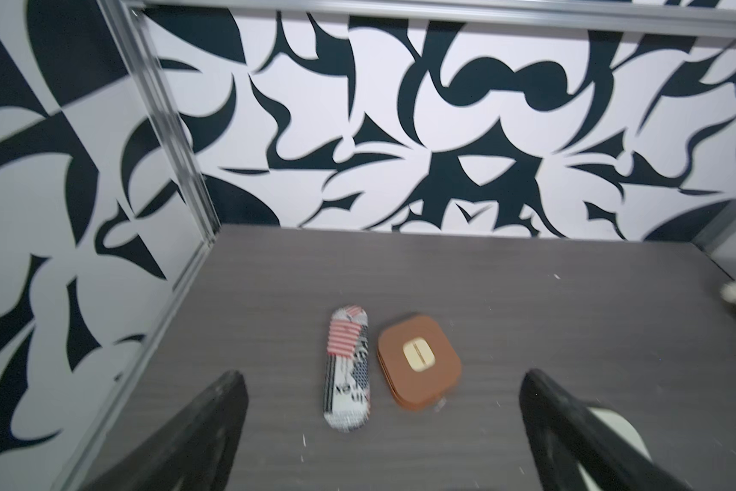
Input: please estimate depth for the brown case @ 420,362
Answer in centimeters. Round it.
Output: 42 centimeters from the camera.
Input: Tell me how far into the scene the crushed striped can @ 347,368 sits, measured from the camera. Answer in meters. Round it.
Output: The crushed striped can @ 347,368 sits about 0.40 meters away.
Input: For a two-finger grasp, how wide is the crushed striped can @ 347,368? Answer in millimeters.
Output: Best guess: 59 millimeters.
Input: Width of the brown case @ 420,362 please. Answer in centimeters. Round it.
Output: Somewhere near 11 centimeters.
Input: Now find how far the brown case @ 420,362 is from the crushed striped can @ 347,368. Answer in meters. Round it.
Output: Best guess: 0.11 meters.
